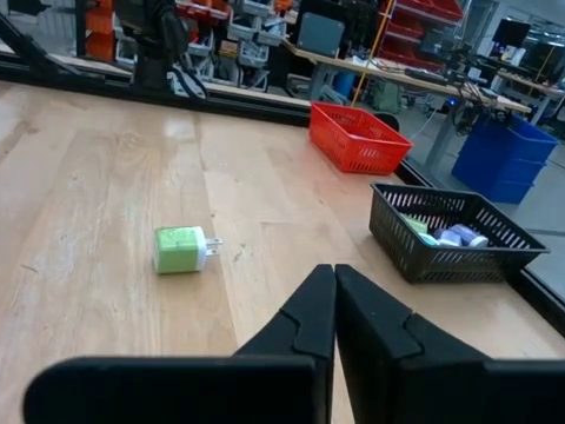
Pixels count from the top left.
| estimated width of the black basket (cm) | 16.6 |
